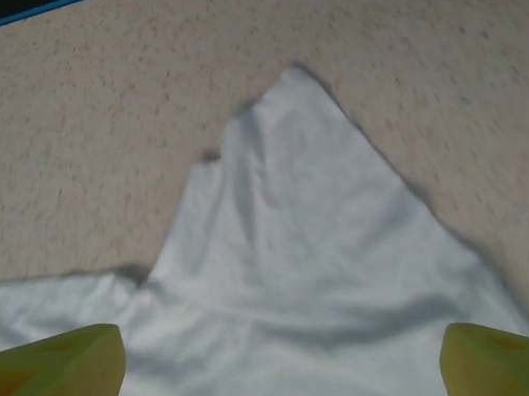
Say how far the tool tip is from the white cloth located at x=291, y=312.
(A) 187 millimetres
(B) 268 millimetres
(C) 383 millimetres
(D) 131 millimetres
(A) 187 millimetres
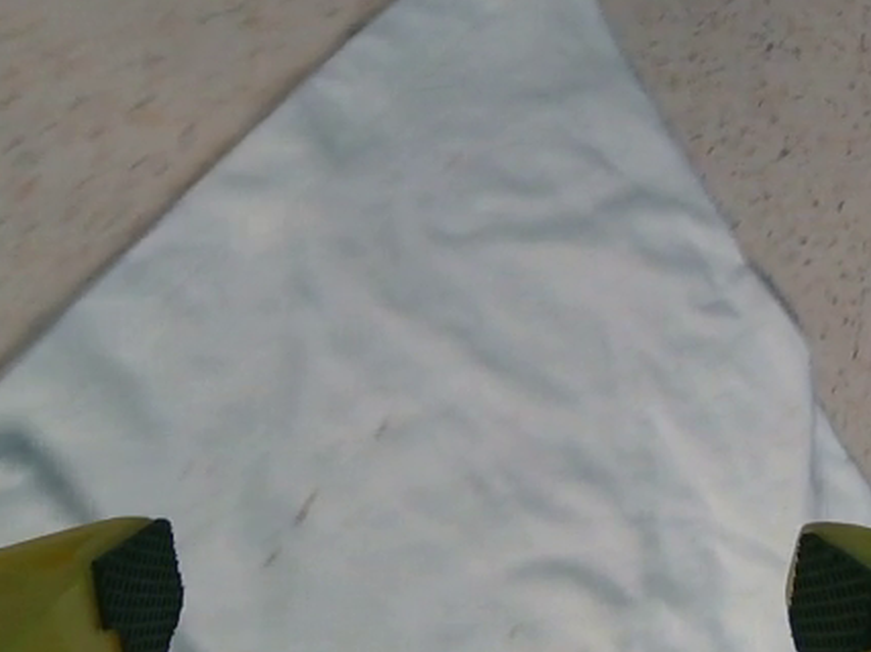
Say how far the tool tip is from the white cloth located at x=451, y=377.
(A) 100 millimetres
(B) 143 millimetres
(C) 294 millimetres
(D) 205 millimetres
(B) 143 millimetres
